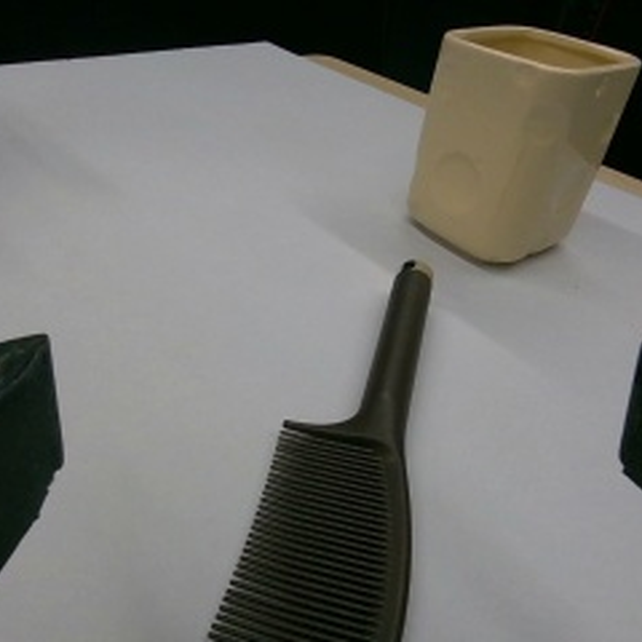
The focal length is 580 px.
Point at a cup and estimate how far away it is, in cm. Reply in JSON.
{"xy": [520, 143], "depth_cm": 28.1}
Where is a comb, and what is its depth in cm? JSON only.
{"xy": [354, 509], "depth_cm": 19.0}
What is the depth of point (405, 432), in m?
0.221
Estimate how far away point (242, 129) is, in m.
0.466
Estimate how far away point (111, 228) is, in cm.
33.0
